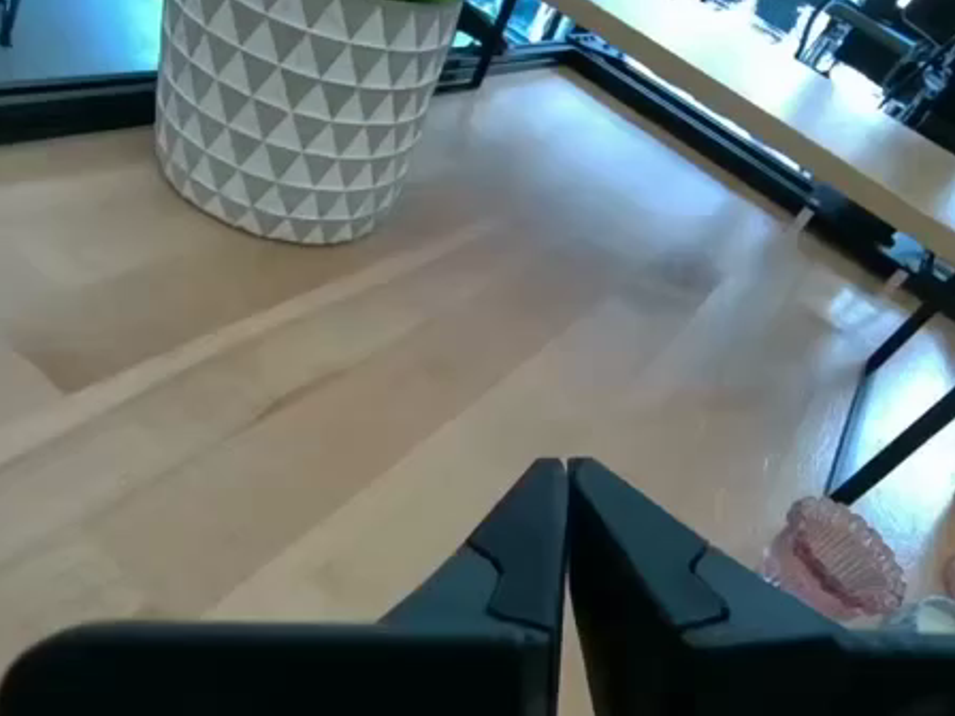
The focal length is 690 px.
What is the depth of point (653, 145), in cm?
68.4
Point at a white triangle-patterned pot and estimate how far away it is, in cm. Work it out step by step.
Pixel: (303, 94)
Edge pixels: (157, 92), (422, 124)
Span in pixels = sqrt((422 - 157)^2 + (124 - 92)^2) = 267 px
Real span ≈ 12.3 cm
Distance from the camera = focal length * real span / span in pixels = 690 * 12.3 / 267 = 31.8 cm
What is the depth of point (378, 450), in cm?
27.9
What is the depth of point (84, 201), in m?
0.313
